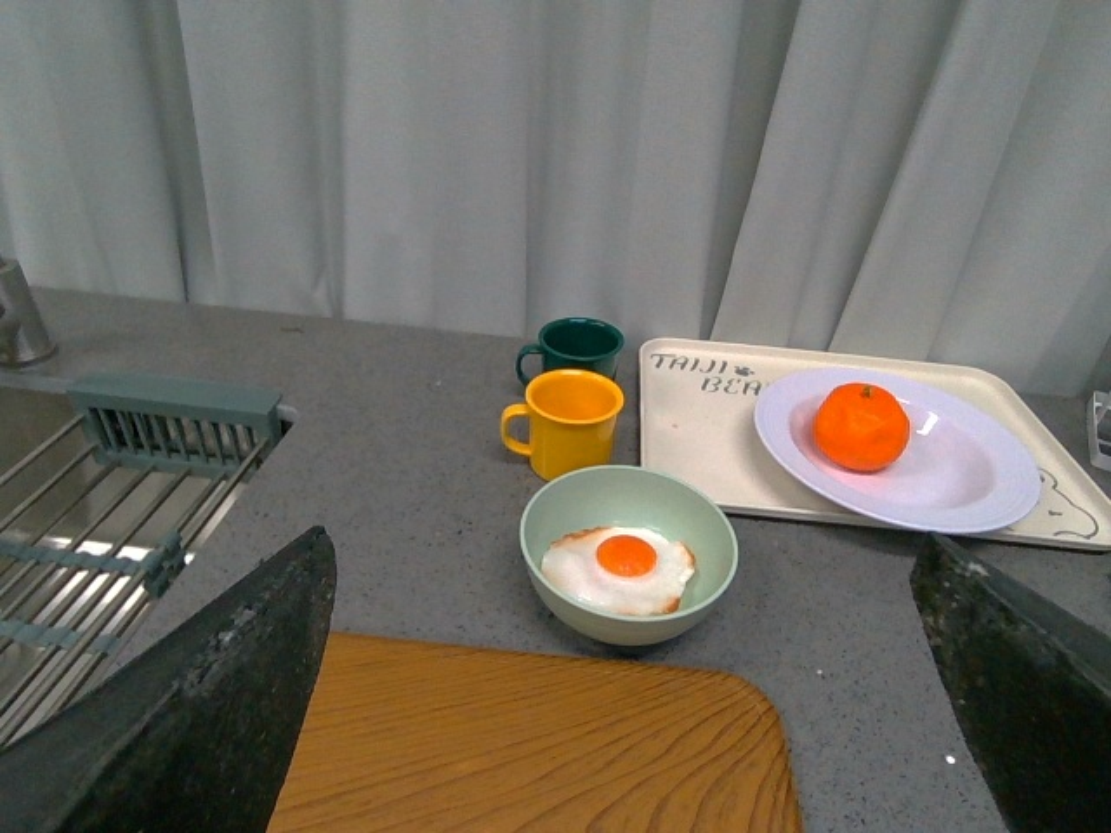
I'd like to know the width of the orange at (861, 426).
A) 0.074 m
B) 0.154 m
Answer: A) 0.074 m
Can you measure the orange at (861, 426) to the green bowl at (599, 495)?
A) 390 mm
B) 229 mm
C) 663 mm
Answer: B) 229 mm
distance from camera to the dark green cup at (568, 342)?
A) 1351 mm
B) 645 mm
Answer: B) 645 mm
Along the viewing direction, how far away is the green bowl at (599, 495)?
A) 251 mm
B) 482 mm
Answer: B) 482 mm
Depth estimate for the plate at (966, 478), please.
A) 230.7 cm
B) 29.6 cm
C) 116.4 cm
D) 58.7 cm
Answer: D) 58.7 cm
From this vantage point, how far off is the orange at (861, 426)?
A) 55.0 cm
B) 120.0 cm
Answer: A) 55.0 cm
